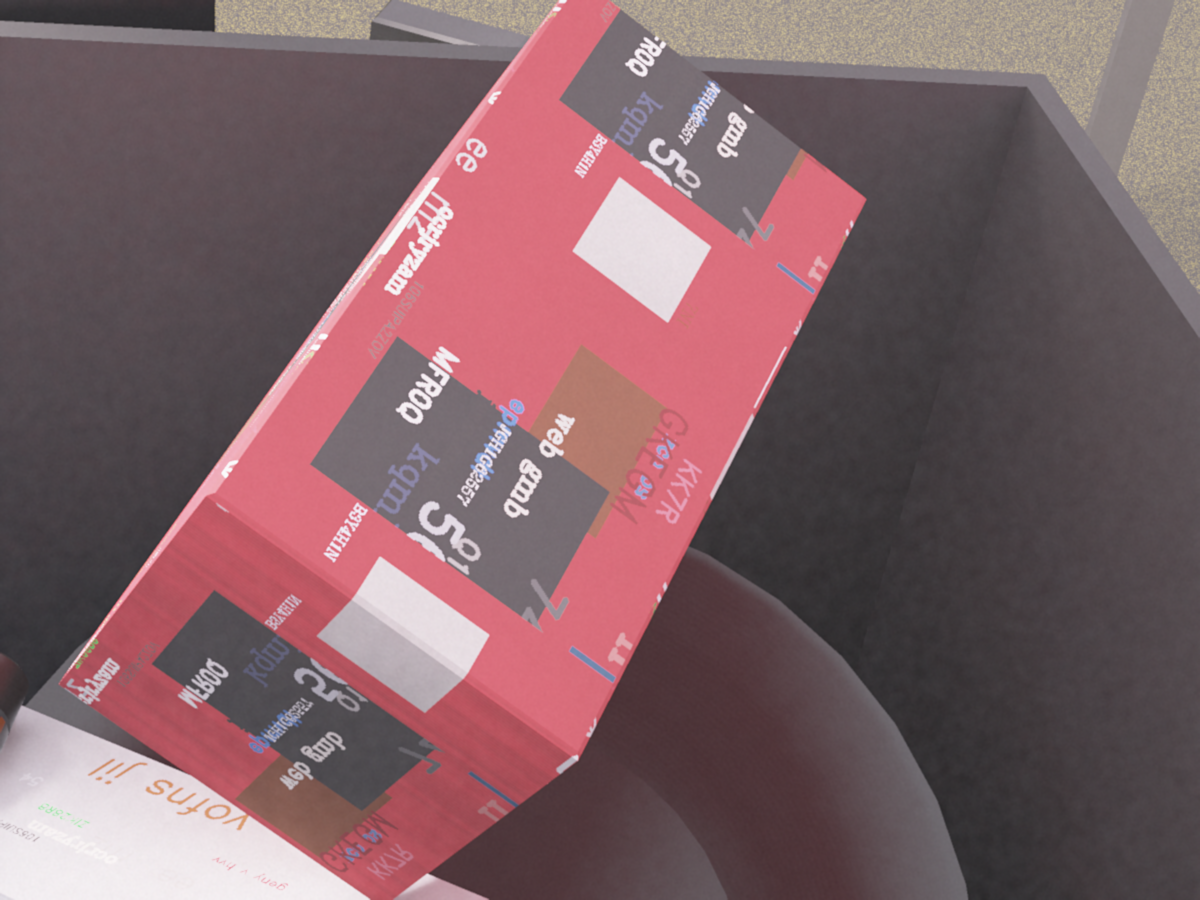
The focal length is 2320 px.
depth to the box @ (479,461)	14 in.
depth to point (116,10)	20 in.
depth to point (1109,680)	19 in.
depth to point (202,846)	16 in.
depth to point (158,365)	20 in.
depth to point (903,157)	20 in.
